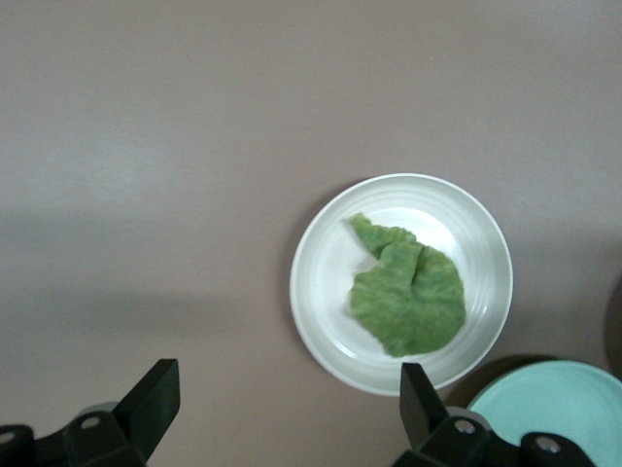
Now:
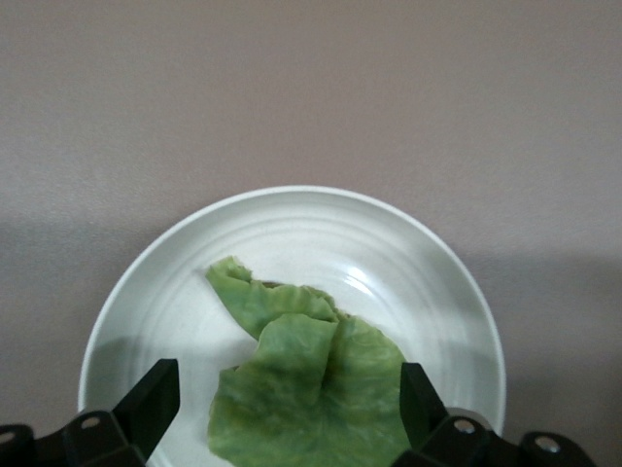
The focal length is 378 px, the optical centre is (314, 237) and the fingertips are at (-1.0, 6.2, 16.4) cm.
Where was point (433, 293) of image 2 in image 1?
[473, 233]
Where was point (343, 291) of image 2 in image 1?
[421, 231]
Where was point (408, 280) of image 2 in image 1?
[458, 226]
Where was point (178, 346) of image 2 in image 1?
[331, 261]
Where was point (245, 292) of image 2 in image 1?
[371, 231]
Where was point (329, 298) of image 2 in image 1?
[414, 235]
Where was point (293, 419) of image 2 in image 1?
[396, 300]
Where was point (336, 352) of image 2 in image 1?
[419, 264]
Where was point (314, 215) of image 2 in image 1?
[407, 189]
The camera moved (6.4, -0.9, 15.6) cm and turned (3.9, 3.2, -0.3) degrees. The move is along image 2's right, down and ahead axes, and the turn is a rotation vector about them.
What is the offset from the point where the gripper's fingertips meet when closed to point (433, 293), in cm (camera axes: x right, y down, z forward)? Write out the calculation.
Match in image 1: (473, 233)
Lens distortion: small
Corrected for the turn = (473, 233) rotated by (-3.9, -3.2, 0.3) degrees = (449, 259)
Disparity in y = 259 - 293 = -34 px
Pixels from centre = 259 - 237 = 22 px
Depth = (focal length * move down - pixels from centre * move ahead) / disparity = (378 * (-0.9) - 22 * 15.6) / (-34) = (-340.2 - 343.2) / (-34) = -683.4 / (-34) = 20.1 cm
Right of the camera = (x - centre x) * depth / focal length = (433 - 314) * 20.1 / 378 = 6.3 cm
Down from the camera = (y - centre y) * depth / focal length = (293 - 237) * 20.1 / 378 = 3.0 cm
Offset = (right, down, depth) - fingertips = (6.3, 3.0, 20.1) - (-1.0, 6.2, 16.4) = (7.3, -3.2, 3.7) cm
If I closed now, would that point be between the fingertips? no
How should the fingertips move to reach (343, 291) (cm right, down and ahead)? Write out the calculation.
Match in image 1: (421, 231)
Lens distortion: small
Corrected for the turn = (421, 231) rotated by (-3.9, -3.2, 0.3) degrees = (399, 257)
Disparity in x = 399 - 343 = 56 px
Pixels from centre = 399 - 314 = 85 px
Depth = (focal length * move right - pixels from centre * move ahead) / disparity = (378 * 6.4 - 85 * 15.6) / 56 = (2419.2 - 1326) / 56 = 1093.2 / 56 = 19.5 cm
Right of the camera = (x - centre x) * depth / focal length = (343 - 314) * 19.5 / 378 = 1.5 cm
Down from the camera = (y - centre y) * depth / focal length = (291 - 237) * 19.5 / 378 = 2.8 cm
Offset = (right, down, depth) - fingertips = (1.5, 2.8, 19.5) - (-1.0, 6.2, 16.4) = (2.5, -3.4, 3.1) cm
If I closed now, would that point be between the fingertips? no
